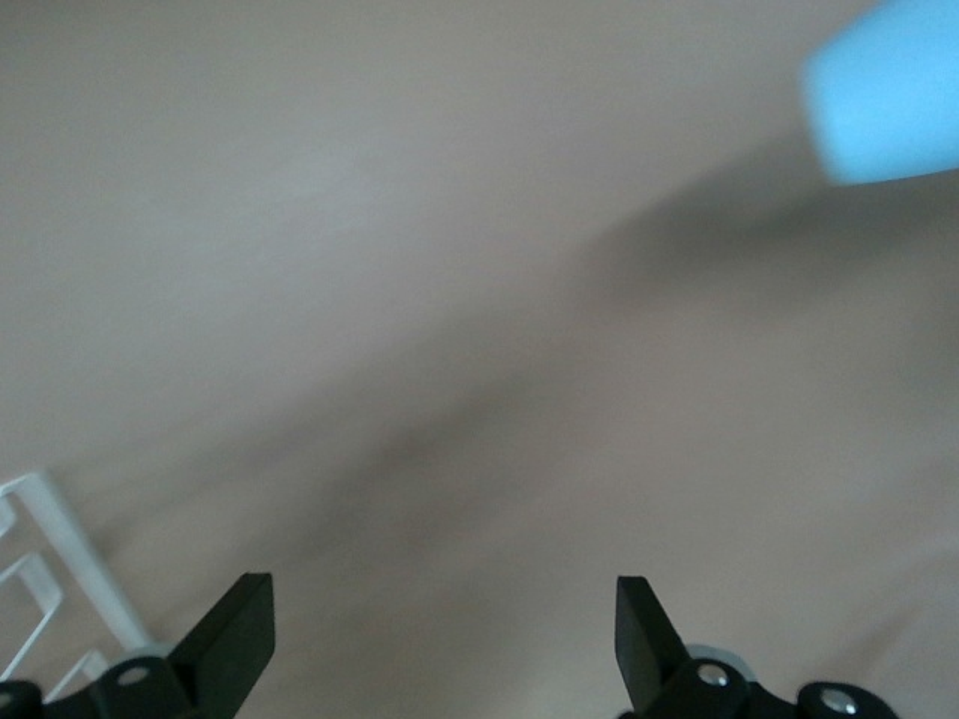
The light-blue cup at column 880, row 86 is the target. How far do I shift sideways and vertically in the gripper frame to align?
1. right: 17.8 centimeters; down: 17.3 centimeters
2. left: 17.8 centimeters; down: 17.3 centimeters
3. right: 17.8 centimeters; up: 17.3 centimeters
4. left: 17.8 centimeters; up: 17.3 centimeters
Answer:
3
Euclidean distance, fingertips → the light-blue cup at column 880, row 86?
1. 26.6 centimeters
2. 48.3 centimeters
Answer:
1
